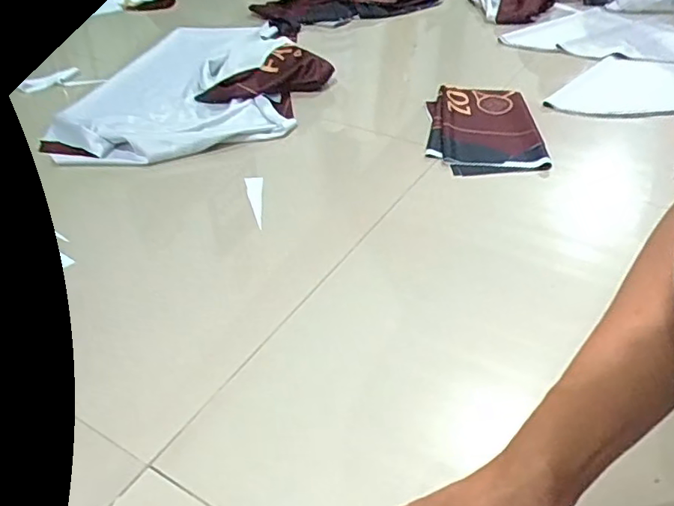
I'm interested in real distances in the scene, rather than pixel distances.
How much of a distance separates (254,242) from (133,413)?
36.5 cm

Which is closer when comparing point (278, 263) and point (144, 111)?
point (144, 111)

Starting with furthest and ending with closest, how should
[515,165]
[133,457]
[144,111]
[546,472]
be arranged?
[133,457], [144,111], [515,165], [546,472]

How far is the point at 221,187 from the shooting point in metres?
0.88

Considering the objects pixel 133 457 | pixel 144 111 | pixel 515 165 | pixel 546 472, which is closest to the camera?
pixel 546 472

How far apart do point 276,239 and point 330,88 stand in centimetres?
27.7

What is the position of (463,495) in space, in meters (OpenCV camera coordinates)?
(0.076, 0.145, 0.346)

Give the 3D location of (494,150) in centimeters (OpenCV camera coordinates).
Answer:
(22.6, -14.6, 82.8)

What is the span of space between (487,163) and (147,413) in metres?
0.71

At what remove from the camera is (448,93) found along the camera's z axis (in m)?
0.95

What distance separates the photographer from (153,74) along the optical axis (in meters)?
0.98

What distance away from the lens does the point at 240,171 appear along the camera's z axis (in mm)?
873

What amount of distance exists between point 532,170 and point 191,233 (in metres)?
0.53

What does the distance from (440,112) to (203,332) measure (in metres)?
0.56

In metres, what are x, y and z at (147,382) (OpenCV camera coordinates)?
(-0.331, 0.226, 1.012)

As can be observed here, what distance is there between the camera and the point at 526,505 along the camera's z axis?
0.33m

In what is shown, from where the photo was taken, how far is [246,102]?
92.1cm

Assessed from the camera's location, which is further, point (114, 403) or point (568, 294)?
point (114, 403)

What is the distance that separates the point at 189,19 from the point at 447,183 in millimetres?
976

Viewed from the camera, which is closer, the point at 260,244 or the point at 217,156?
the point at 217,156

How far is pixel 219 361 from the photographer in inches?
41.82

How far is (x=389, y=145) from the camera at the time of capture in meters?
0.88

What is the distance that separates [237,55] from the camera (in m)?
1.00
